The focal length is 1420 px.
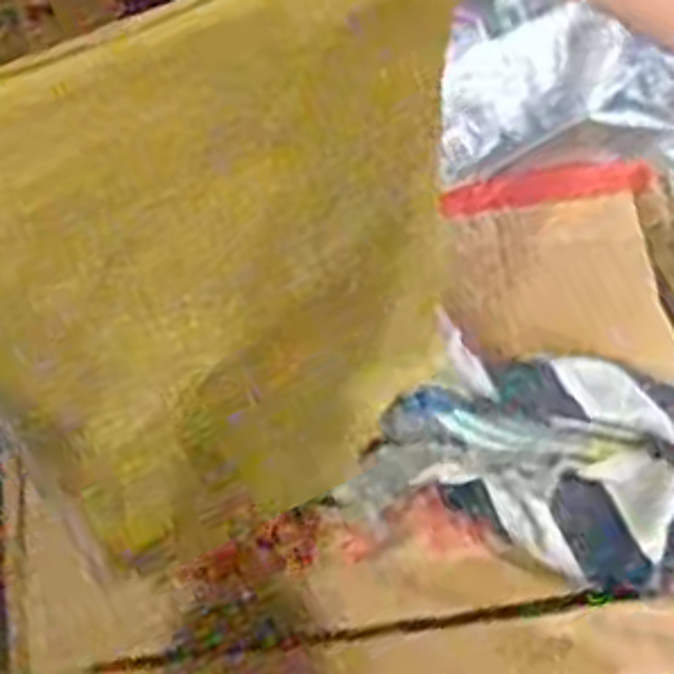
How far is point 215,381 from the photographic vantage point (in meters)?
0.633

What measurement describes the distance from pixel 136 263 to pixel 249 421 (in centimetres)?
8.7

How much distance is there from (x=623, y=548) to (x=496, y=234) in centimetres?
15.9

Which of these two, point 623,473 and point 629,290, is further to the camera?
point 629,290

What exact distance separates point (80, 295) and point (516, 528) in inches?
8.55

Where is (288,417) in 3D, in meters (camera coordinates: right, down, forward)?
(-0.022, 0.036, 0.635)

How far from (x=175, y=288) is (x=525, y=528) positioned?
18.7 cm

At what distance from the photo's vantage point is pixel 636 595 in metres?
0.625

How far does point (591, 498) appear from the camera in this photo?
2.028 ft

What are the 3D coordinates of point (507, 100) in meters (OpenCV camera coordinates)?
(0.077, -0.107, 0.642)

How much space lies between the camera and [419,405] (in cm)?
61.9

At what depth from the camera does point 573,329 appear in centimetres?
67.3

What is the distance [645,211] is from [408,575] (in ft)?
0.701

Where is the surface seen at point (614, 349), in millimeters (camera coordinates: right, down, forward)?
(132, 6, 674)

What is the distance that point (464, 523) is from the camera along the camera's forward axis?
63.2 cm

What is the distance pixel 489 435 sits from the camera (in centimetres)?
61.6

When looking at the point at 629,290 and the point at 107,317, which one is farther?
the point at 629,290

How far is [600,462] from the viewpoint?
2.027 feet

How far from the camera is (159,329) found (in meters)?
0.626

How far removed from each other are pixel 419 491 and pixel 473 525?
0.029m

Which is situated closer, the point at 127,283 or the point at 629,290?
the point at 127,283
